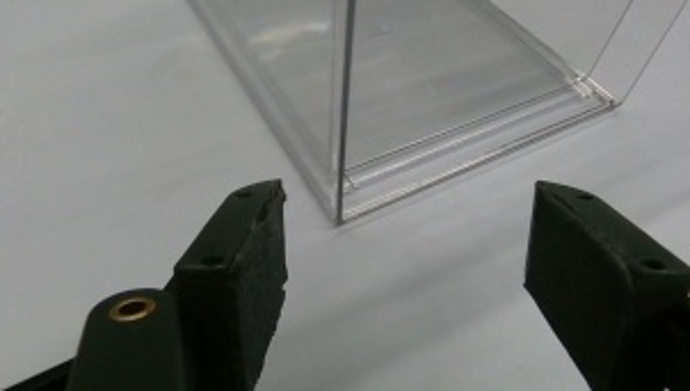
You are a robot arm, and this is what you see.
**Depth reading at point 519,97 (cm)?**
About 23.7 centimeters.

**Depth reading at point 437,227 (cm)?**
About 18.5 centimeters.

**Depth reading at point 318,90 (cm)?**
About 16.5 centimeters.

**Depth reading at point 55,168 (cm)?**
About 19.1 centimeters.

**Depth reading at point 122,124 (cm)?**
About 20.7 centimeters.

